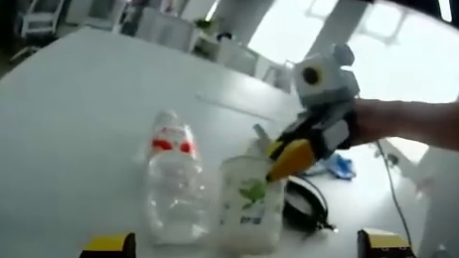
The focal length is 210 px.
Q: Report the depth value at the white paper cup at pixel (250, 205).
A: 0.177 m
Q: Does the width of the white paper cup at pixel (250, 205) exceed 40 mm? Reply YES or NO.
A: YES
